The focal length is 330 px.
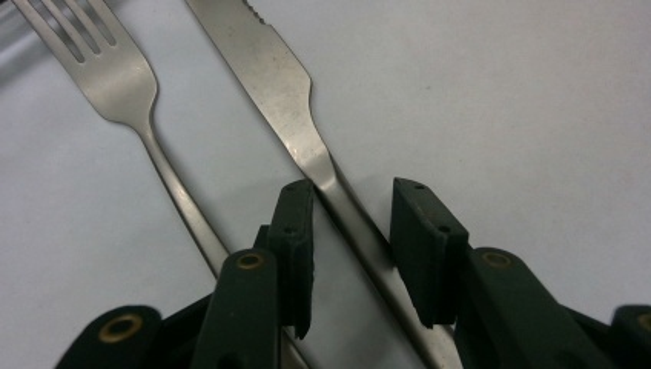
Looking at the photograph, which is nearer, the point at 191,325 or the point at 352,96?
the point at 191,325

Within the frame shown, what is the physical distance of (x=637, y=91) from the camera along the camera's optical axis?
0.390 feet

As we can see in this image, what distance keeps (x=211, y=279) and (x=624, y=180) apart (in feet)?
0.47

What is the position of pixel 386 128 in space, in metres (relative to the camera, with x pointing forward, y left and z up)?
(0.114, -0.021, 0.019)

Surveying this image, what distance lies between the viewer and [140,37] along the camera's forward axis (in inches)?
4.55

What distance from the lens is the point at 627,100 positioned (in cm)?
11.8

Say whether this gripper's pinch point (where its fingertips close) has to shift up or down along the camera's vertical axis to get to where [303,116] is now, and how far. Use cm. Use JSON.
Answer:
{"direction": "up", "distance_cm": 2.8}

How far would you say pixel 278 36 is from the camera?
107mm

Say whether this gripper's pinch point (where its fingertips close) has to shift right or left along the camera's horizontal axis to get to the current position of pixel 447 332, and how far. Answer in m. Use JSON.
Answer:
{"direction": "right", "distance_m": 0.025}

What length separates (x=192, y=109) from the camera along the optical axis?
0.370 feet

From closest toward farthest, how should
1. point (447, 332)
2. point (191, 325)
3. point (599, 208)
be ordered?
point (191, 325), point (447, 332), point (599, 208)

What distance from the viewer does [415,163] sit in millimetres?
113

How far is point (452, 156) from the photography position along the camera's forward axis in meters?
0.11

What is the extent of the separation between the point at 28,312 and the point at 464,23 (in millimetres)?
165

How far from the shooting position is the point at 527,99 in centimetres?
11.7

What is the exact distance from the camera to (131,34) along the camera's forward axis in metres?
0.12

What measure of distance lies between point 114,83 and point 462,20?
4.90 inches

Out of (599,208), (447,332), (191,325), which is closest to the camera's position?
(191,325)

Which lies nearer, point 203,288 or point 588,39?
point 203,288

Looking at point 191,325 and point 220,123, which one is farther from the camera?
point 220,123

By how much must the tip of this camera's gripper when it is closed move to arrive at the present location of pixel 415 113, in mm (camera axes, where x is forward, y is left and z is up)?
(2, -22, 32)

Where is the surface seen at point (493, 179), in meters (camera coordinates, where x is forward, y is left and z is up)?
(0.114, -0.058, 0.002)

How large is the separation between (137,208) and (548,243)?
13.7 centimetres

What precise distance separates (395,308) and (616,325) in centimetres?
5.8

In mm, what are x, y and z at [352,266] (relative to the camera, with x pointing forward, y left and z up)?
(106, -9, -26)

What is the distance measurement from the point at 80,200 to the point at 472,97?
13.5 centimetres

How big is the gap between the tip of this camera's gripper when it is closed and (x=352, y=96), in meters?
0.04
